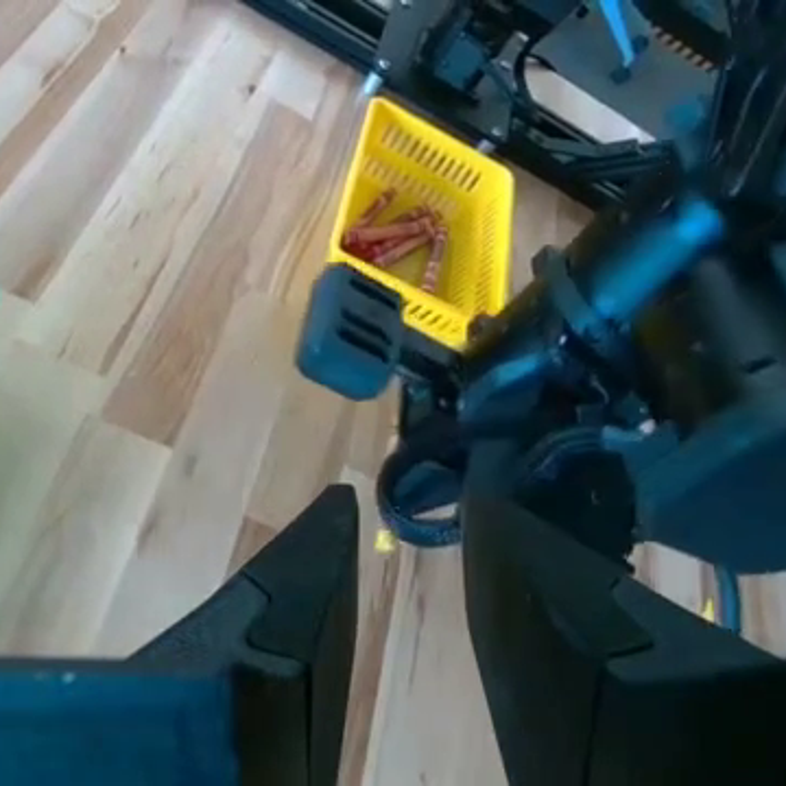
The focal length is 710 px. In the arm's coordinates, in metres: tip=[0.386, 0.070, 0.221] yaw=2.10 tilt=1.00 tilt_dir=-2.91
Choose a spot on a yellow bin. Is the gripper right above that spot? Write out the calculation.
Yellow bin: pixel (413, 160)
Going straight down, the gripper lands at: (145, 735)
Offset right in the image ~ 0.118 m
Offset up in the image ~ 0.368 m
Image right, in the arm's axes = (cos(yaw), sin(yaw)) = (cos(2.10), sin(2.10)) = (-0.505, 0.863)
Image up, in the arm's axes = (-sin(yaw), cos(yaw)) = (-0.863, -0.505)
Move = offset right * image right + offset up * image up = 0.118 * (-0.505, 0.863) + 0.368 * (-0.863, -0.505) = (-0.377, -0.084) m
Target = tip + move = (0.386, 0.070) + (-0.377, -0.084) = (0.009, -0.014) m
Length of the move = sqrt((-0.377)**2 + (-0.084)**2) = 0.386 m
Lined up (within 0.02 m)? 0.386 >= 0.02, so no
